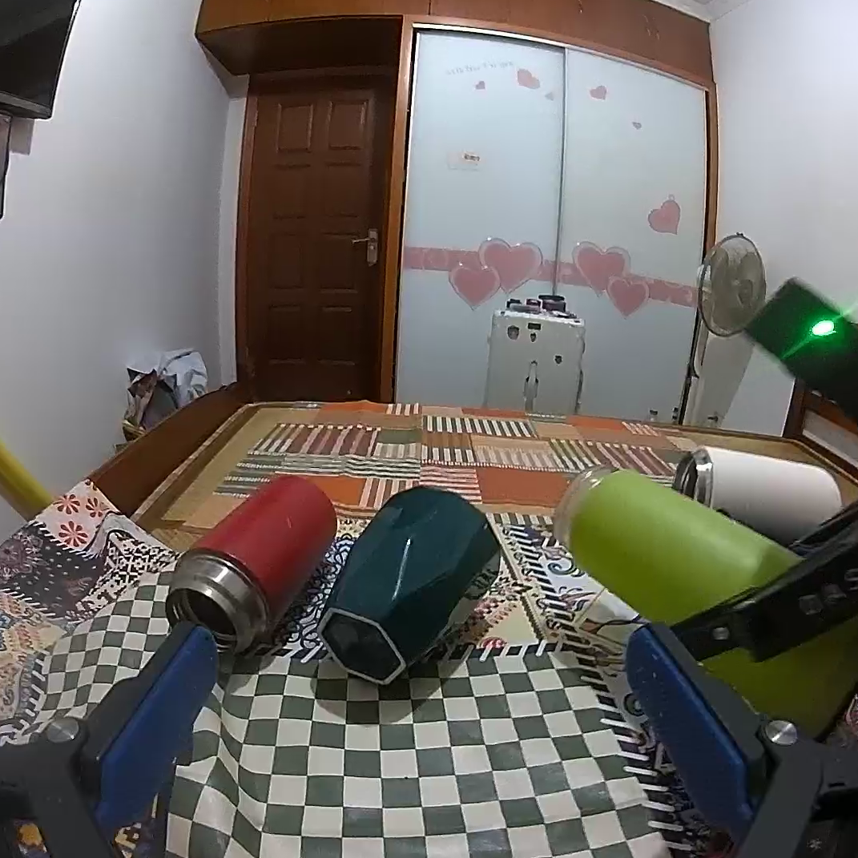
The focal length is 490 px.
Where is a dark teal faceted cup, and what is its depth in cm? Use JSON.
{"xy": [412, 585], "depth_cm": 20.7}
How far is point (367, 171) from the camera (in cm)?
230.5
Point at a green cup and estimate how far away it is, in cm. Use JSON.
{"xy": [686, 562], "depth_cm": 19.0}
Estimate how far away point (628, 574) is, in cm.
21.5
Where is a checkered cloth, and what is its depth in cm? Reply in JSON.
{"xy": [405, 777], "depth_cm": 17.0}
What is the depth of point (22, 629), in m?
0.299
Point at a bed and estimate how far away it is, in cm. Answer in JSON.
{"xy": [461, 457], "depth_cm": 104.5}
